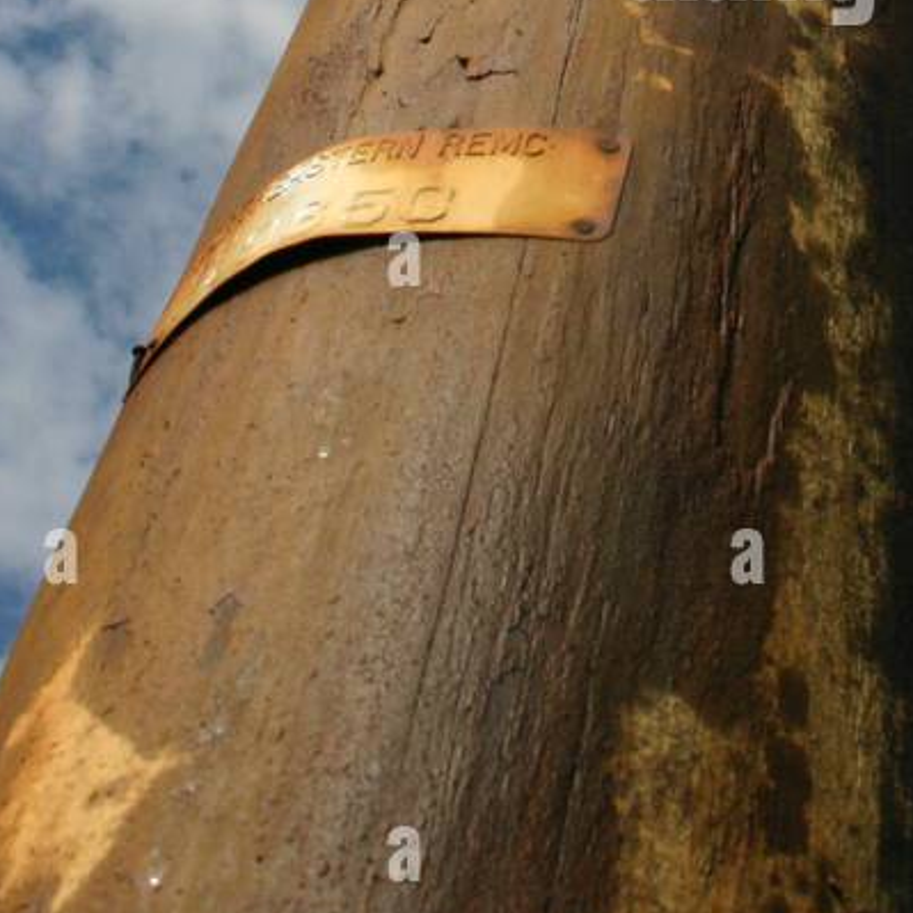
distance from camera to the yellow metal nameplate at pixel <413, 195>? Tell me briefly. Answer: Close to 0.982 m.
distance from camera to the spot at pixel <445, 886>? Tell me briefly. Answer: Close to 0.793 m.
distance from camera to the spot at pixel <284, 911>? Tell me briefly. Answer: Close to 0.784 m.
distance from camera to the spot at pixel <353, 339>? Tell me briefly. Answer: Close to 0.941 m.
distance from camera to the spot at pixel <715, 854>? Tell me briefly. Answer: Close to 0.831 m.
